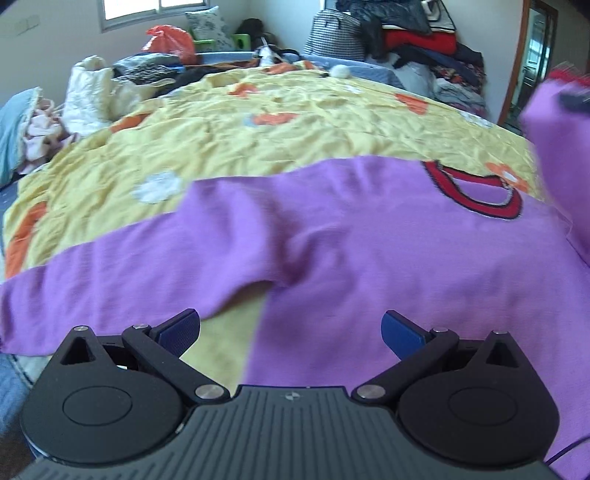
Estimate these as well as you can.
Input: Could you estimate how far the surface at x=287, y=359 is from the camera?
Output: 0.174 metres
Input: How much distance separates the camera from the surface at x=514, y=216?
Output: 0.278 metres
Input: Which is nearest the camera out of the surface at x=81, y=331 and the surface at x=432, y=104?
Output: the surface at x=81, y=331
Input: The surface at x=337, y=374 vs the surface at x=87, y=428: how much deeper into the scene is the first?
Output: 0.128 metres
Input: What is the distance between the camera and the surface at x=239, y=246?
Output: 0.220 metres
